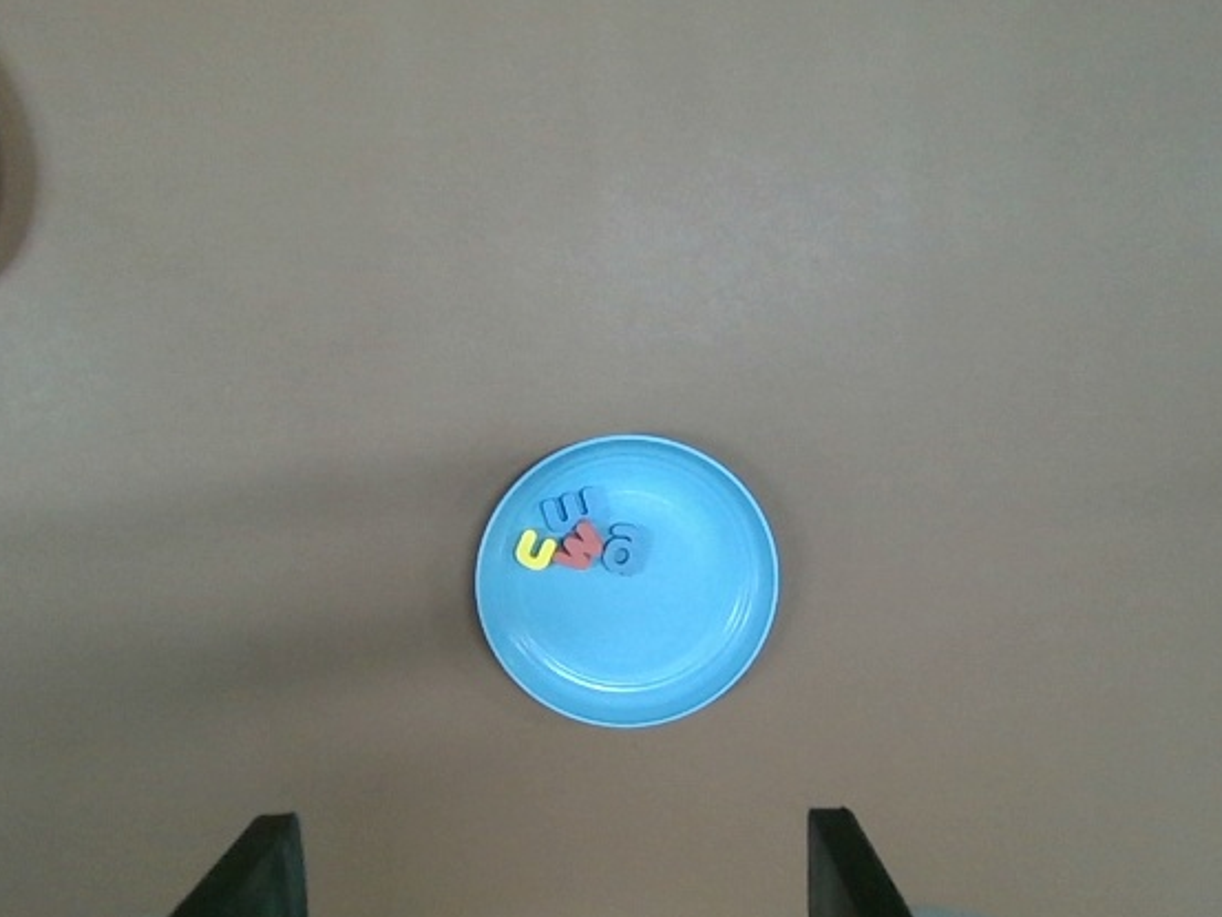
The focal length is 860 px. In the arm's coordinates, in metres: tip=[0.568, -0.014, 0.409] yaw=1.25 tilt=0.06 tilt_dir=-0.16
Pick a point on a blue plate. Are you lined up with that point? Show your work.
Blue plate: pixel (626, 630)
Going straight down, the gripper lands at: (586, 495)
Gap right in the picture ≈ 0.026 m
Gap up in the picture ≈ -0.094 m
Picture right, in the arm's axes = (cos(yaw), sin(yaw)) = (cos(1.25), sin(1.25)) = (0.315, 0.949)
Picture up, in the arm's axes = (-sin(yaw), cos(yaw)) = (-0.949, 0.315)
Move = gap right × picture right + gap up × picture up = 0.026 × (0.315, 0.949) + (-0.094) × (-0.949, 0.315) = (0.097, -0.005) m
Goal = tip + move = (0.568, -0.014) + (0.097, -0.005) = (0.665, -0.019) m
Length of the move = √(0.097² + (-0.005)²) = 0.097 m
Lined up (within 0.02 m)? 0.097 ≥ 0.02, so no
